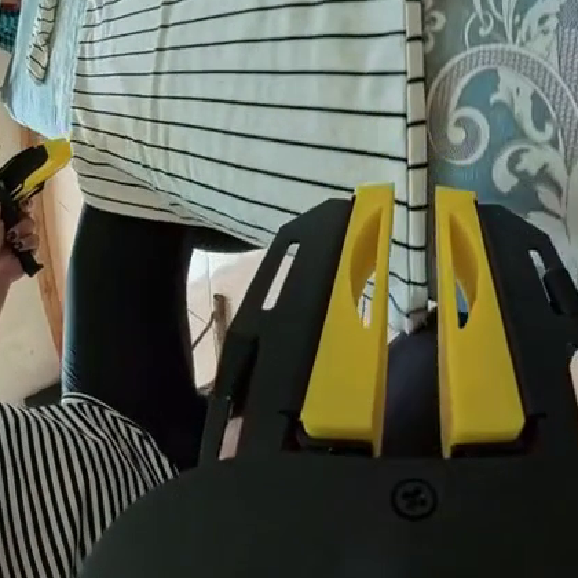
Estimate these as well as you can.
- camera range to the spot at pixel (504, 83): 187 millimeters
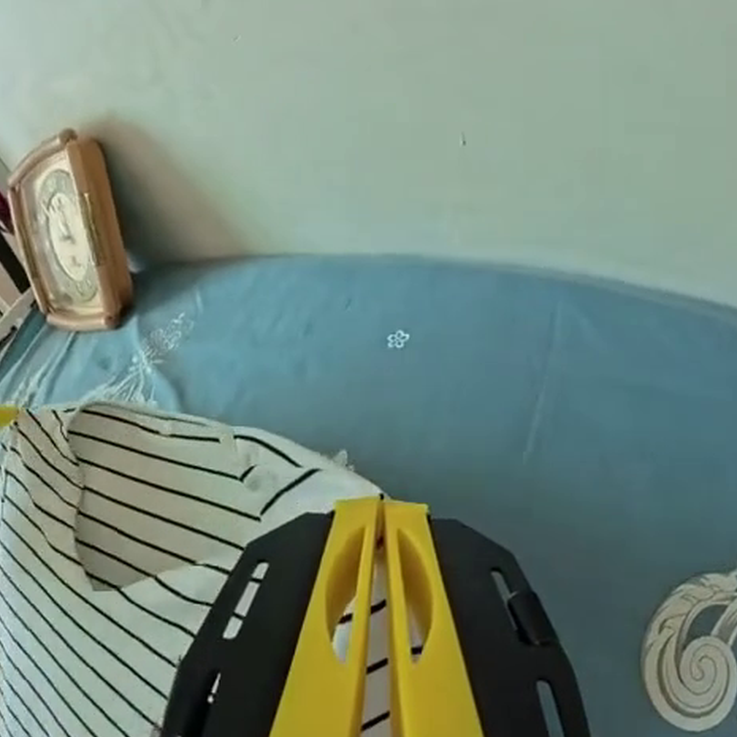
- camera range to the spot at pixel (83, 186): 766 millimeters
